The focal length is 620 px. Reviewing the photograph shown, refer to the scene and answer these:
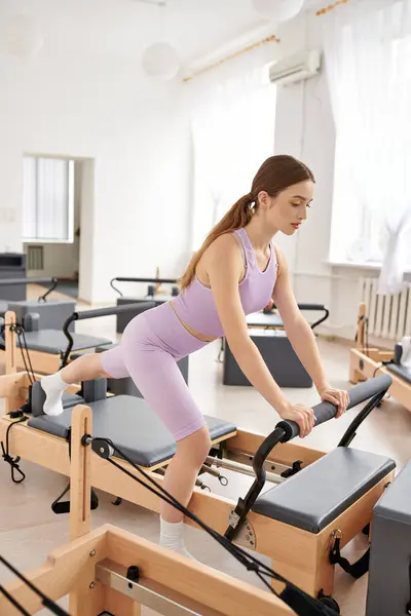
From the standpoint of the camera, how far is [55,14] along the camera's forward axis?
21.2ft

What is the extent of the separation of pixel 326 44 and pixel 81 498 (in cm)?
519

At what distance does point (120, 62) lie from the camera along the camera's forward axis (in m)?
7.94

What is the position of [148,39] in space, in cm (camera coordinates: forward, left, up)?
(722, 66, 313)

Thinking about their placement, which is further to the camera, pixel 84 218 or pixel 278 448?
pixel 84 218

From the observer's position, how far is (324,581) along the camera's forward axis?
1562 millimetres

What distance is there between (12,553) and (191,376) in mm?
2586

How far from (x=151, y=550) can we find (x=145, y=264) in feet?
23.6

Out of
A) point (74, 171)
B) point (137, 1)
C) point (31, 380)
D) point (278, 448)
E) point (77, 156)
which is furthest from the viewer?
point (74, 171)

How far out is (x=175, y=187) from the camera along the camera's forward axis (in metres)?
8.58

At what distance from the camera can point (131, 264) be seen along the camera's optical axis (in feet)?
27.6

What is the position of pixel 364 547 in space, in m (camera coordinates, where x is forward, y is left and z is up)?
(2.02, -0.52, -0.78)

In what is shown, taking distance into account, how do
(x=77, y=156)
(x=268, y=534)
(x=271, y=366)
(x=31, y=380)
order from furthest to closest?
(x=77, y=156)
(x=271, y=366)
(x=31, y=380)
(x=268, y=534)

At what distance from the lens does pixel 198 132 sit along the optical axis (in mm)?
8281

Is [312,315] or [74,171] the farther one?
[74,171]

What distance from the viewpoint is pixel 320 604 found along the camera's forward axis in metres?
1.16

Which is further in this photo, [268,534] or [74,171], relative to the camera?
[74,171]

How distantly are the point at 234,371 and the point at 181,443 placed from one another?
2.50m

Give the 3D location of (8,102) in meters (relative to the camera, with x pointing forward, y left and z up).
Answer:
(7.36, 2.34, 2.45)

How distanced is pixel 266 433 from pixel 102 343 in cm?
121

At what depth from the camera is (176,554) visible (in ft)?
4.65

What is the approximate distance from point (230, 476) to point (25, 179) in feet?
29.2

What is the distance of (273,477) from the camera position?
2.06m
